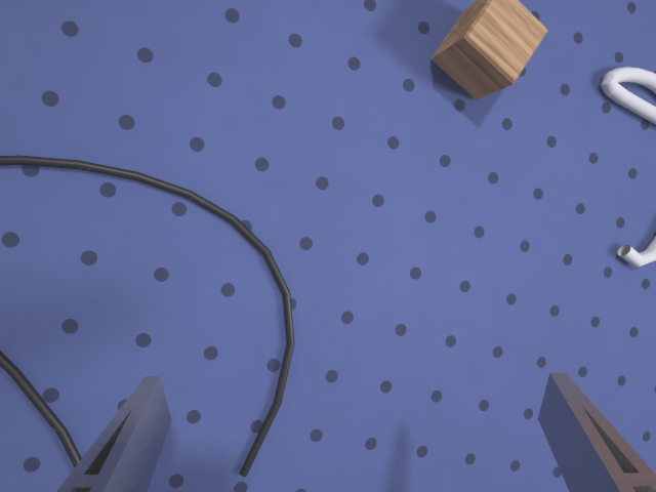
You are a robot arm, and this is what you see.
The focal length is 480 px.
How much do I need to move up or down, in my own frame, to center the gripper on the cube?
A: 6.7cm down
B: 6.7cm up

B

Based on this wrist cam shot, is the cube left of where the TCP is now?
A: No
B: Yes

A

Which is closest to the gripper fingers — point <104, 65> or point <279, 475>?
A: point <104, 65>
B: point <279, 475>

B

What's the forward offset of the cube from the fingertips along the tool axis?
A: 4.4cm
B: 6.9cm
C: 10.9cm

C

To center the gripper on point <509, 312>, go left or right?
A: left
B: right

B

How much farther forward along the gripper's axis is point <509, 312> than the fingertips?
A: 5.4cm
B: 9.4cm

B

